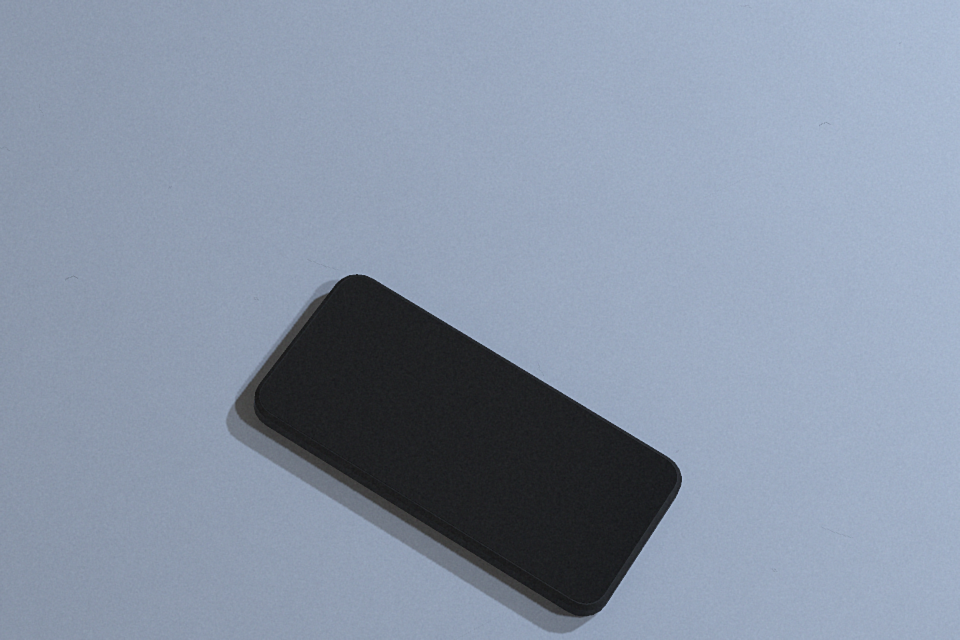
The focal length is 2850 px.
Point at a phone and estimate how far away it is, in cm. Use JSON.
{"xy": [469, 444], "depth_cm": 97.9}
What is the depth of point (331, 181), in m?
1.033
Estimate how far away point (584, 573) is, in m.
0.962
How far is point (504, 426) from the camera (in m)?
0.985
